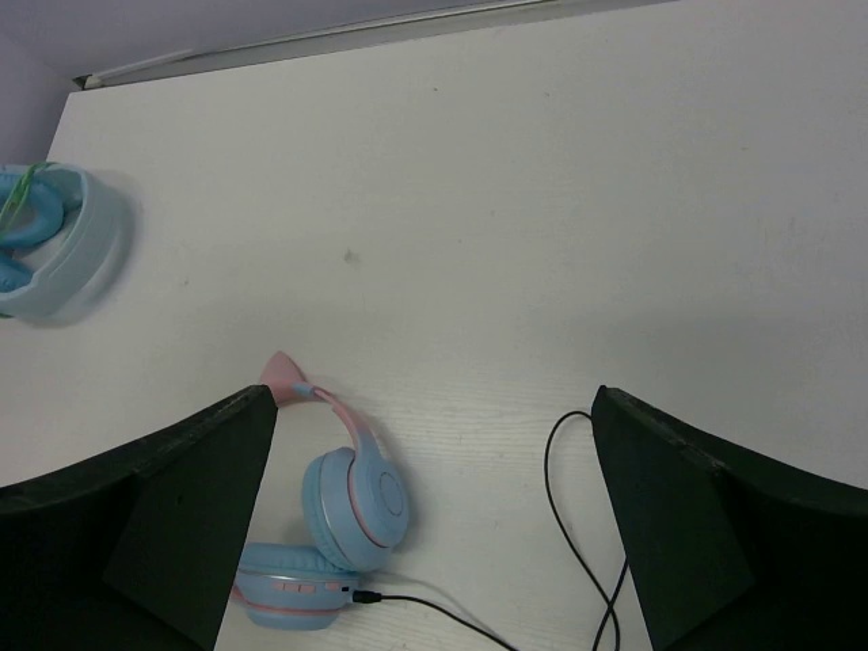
Suppose the image is cut in two down the middle and only the left piece is saved. Is the light blue ear cup at [288, 589] in the saved piece?
Options: yes | no

yes

Which border of the frame, right or left, lies nearest the pink cat ear at [281, 373]?
Options: left | right

left

Compared with panning left, does panning the camera right carry more or less chance of the light blue ear cup at [288, 589] blocking the middle of the view?
Options: less | more

less

Taking the top-left corner as the origin, which would have the minimum y pixel coordinate, the pink cat ear at [281, 373] or the light blue ear cup at [288, 589]?
Options: the light blue ear cup | the pink cat ear

the pink cat ear

